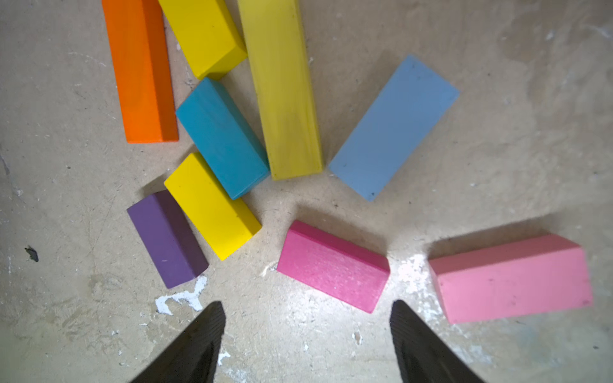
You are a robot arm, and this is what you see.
**How distant is the long yellow block at [282, 89] from the gripper fingertips (centimetres)?**
10.2

**Break down the path from the hand to the short yellow block at [206, 33] into its three gripper-frame parts. (Unit: centimetres) Count right and up and forward as positive.**
(-5.3, 10.6, 7.4)

**The purple block at [165, 239], left of the hand or right of it?**
left

**Find the left/right offset of the orange block at [142, 73] relative to the tips of the gripper. (Unit: centimetres) Use signs: + is right.**
-9.7

**Which one is closer to the fingertips here, the light blue block at [394, 129] or the magenta block at [331, 265]?**
magenta block

**Before grasping the teal block at [223, 139], does the gripper need to go left? (Y/N)**
Y

**For a straight-on approach to the pink block at [511, 279], what lateral and vertical repositioning does the gripper need first (centimetres)? Positive means right and up.**
(9.9, 0.6)

**Robot, how far forward along the gripper's pointing direction is the purple block at [165, 239] from your fingertips (centimetres)?**
5.3

